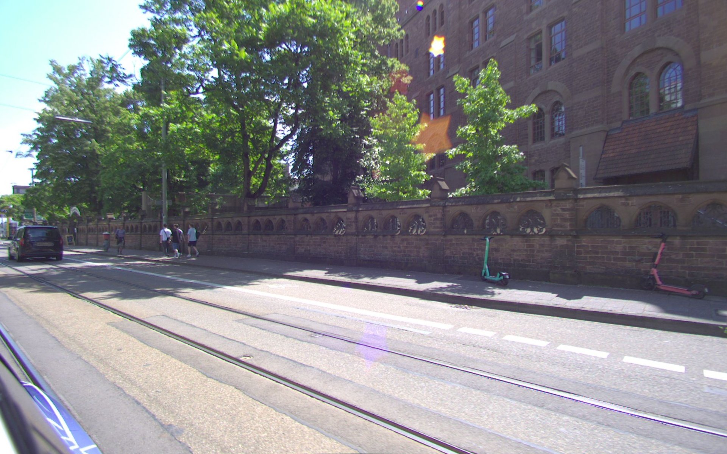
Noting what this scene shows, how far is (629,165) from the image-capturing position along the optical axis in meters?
16.0

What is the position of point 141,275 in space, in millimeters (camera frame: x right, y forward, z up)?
(-7849, 13689, -1775)

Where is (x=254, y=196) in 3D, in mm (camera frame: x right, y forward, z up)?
(-5932, 21712, 1658)

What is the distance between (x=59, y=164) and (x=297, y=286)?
44.9m

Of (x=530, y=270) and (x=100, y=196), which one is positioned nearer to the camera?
(x=530, y=270)

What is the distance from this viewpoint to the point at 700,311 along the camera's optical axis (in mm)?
6299

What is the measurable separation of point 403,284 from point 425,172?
684 cm

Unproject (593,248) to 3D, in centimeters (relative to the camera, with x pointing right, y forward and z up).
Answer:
(550, 882, -53)

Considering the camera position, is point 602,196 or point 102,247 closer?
point 602,196

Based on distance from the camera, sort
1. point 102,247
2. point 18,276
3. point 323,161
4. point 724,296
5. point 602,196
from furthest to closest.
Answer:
1. point 102,247
2. point 323,161
3. point 18,276
4. point 602,196
5. point 724,296

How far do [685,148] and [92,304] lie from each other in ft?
64.9

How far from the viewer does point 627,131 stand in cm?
1677

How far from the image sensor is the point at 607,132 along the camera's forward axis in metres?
17.6

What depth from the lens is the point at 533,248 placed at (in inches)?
382

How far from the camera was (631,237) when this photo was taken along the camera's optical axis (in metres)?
8.35

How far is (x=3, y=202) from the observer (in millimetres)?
73557

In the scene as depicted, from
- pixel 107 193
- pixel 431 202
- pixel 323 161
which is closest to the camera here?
pixel 431 202

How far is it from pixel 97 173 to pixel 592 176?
50.1m

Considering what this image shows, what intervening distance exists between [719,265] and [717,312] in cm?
206

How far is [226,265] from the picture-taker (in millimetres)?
16270

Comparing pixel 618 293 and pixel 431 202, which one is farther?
pixel 431 202

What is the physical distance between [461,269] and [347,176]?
17.4 m

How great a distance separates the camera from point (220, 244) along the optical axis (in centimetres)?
2008
